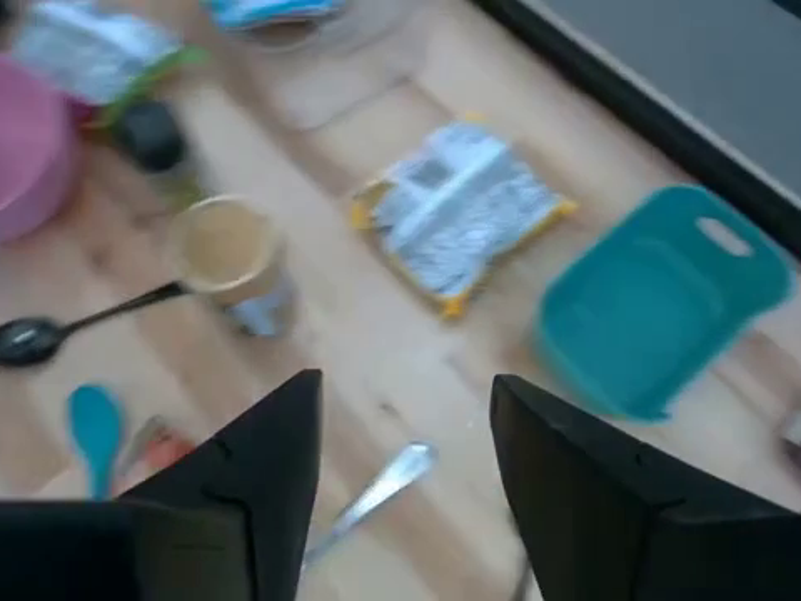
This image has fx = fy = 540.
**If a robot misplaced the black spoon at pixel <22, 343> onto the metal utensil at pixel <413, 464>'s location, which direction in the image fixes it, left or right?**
left

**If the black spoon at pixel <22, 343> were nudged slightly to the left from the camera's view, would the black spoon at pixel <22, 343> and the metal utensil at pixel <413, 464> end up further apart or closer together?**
further apart

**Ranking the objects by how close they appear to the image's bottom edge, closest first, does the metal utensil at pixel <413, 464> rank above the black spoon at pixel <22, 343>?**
yes

